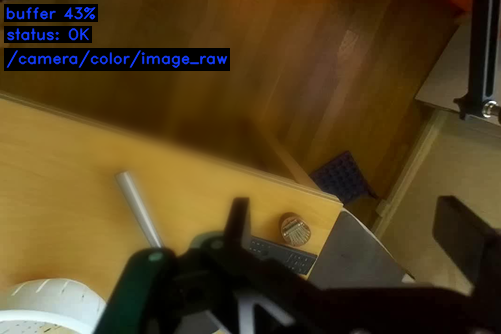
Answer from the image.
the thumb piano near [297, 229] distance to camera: 59.9 centimetres
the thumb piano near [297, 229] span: 6.6 centimetres
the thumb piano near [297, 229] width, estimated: 4.5 centimetres
